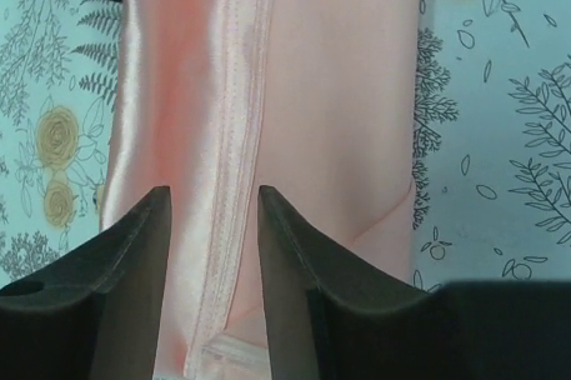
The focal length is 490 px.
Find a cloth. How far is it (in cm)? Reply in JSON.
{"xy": [271, 24], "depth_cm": 22.3}
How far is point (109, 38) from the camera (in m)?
0.29
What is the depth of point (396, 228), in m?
0.20
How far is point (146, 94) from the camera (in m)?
0.20
